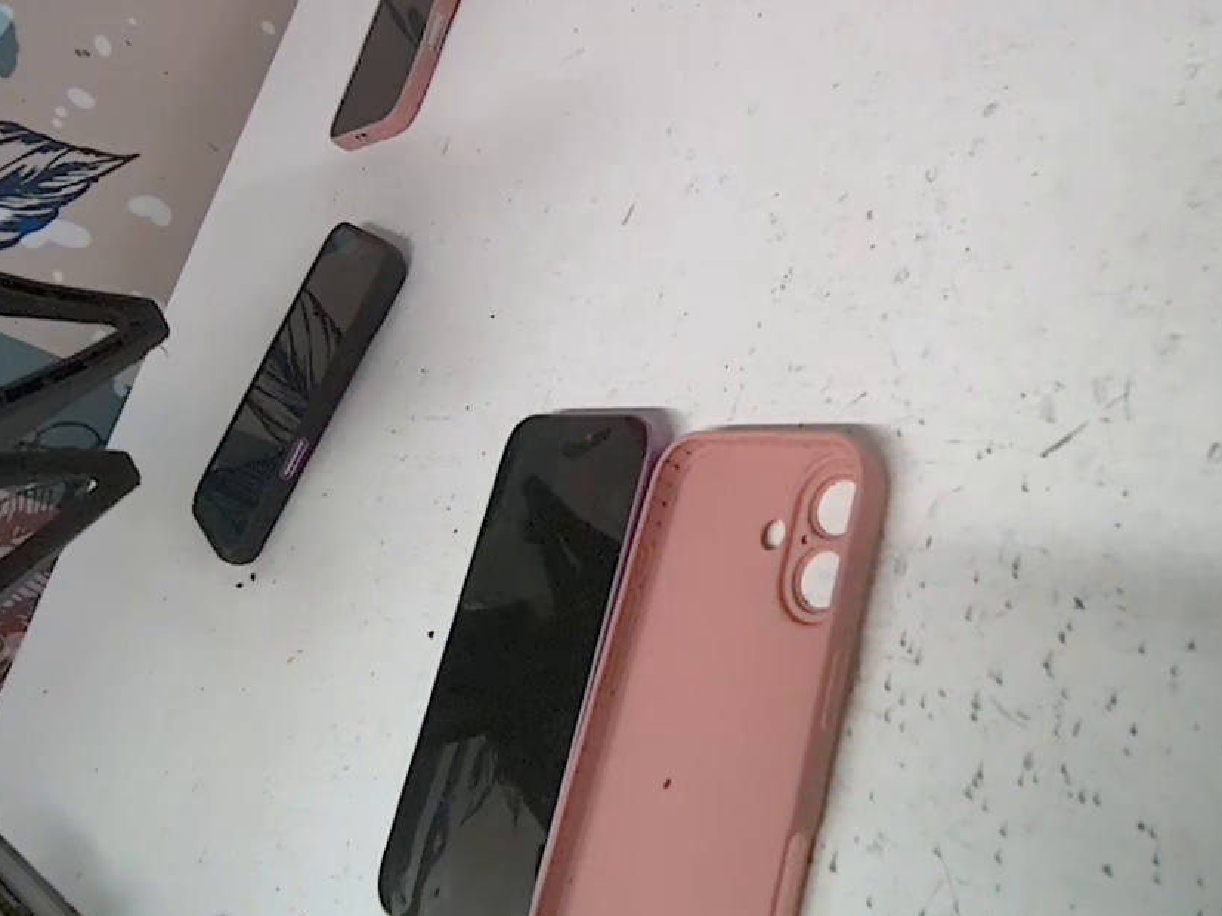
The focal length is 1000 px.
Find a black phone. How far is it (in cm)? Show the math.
Position in the image: (356, 274)
Edges: (214, 548), (377, 235)
Apparent size = sqrt((377 - 214)^2 + (548 - 235)^2) = 353 px
Real size: about 14.9 cm
Distance = focal length * real size / apparent size = 1000 * 14.9 / 353 = 42.2 cm
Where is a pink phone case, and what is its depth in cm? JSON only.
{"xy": [692, 802], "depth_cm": 24.3}
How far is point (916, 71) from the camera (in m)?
0.292
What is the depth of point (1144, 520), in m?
0.203
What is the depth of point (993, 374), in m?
0.238
